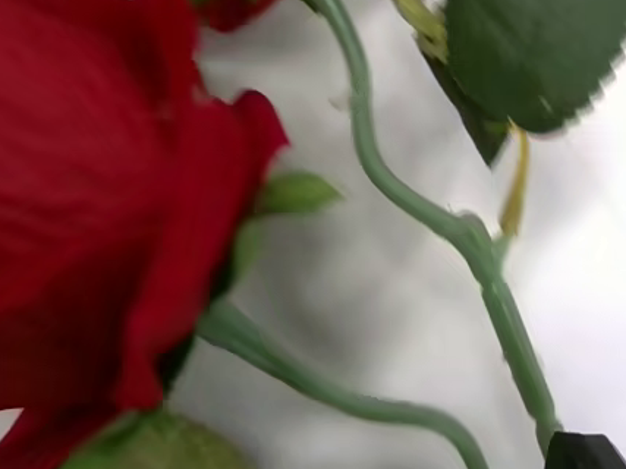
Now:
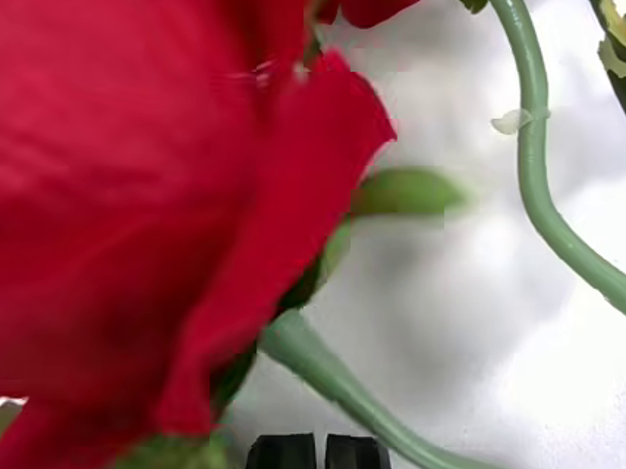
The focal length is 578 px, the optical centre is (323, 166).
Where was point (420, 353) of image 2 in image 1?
[298, 303]
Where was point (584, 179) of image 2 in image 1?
[419, 145]
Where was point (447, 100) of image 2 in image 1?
[301, 92]
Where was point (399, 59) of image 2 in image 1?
[257, 61]
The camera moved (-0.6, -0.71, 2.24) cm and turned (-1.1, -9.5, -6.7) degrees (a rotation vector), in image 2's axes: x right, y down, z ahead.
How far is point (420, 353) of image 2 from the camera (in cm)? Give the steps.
Same point in image 1: (298, 303)
Lens distortion: small
Corrected for the turn = (298, 303) rotated by (1.1, 9.5, 6.7) degrees = (379, 294)
Parallax in y = 294 − 353 = -59 px
Pixels from centre = 294 − 166 = 128 px
Depth = (focal length × move down − pixels from centre × move ahead) ÷ parallax = (578 × (-0.71) − 128 × 2.24) ÷ (-59) = (-410.38 − 286.72) ÷ (-59) = -697.1 ÷ (-59) = 11.8 cm
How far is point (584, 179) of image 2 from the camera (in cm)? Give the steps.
Same point in image 1: (419, 145)
Lens distortion: small
Corrected for the turn = (419, 145) rotated by (1.1, 9.5, 6.7) degrees = (524, 150)
Parallax in x = 524 − 584 = -60 px
Pixels from centre = 524 − 323 = 201 px
Depth = (focal length × move right − pixels from centre × move ahead) ÷ parallax = (578 × (-0.6) − 201 × 2.24) ÷ (-60) = (-346.8 − 450.24) ÷ (-60) = -797.04 ÷ (-60) = 13.3 cm
